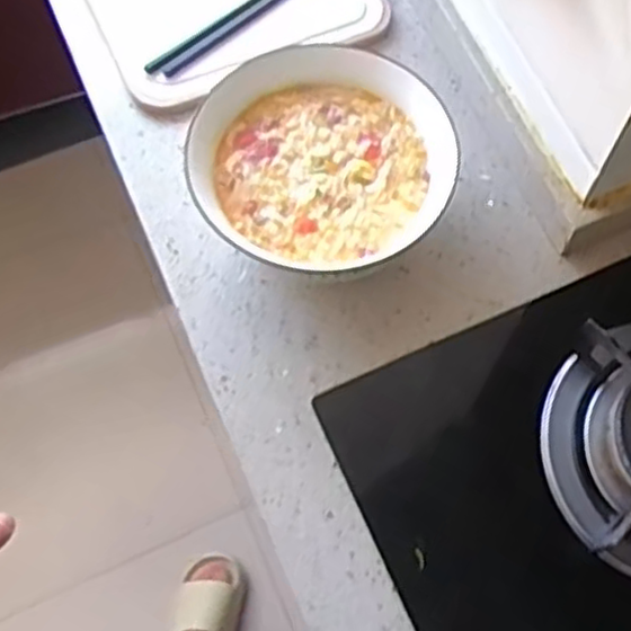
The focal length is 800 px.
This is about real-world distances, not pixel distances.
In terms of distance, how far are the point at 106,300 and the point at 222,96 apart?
120.6 centimetres

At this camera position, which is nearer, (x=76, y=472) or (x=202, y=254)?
(x=202, y=254)

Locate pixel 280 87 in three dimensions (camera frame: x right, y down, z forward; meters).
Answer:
(-0.026, -0.182, 0.649)

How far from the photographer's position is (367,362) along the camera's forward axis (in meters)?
0.633

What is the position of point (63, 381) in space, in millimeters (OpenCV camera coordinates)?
(-493, 131, 1681)

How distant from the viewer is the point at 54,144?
1633 millimetres

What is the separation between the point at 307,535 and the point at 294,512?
2.0cm

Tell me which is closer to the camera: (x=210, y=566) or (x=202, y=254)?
(x=202, y=254)

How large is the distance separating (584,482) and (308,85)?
37.7 centimetres

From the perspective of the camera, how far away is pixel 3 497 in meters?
1.593

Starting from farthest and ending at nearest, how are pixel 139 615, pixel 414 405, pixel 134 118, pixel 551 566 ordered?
1. pixel 139 615
2. pixel 134 118
3. pixel 414 405
4. pixel 551 566

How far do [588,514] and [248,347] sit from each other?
0.286 metres

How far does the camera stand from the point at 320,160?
627 millimetres

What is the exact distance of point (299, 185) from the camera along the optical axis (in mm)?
619

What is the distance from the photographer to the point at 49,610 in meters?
1.271

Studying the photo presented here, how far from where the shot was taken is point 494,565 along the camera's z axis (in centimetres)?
55.6

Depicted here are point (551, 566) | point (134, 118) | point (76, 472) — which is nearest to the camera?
point (551, 566)

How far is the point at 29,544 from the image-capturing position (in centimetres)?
155.2

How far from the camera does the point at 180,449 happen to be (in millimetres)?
1693

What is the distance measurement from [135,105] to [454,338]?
0.352 meters

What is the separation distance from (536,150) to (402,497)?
11.84 inches

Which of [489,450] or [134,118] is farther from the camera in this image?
[134,118]

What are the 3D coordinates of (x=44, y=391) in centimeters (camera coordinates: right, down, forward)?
(-52.2, 14.9, 165.8)
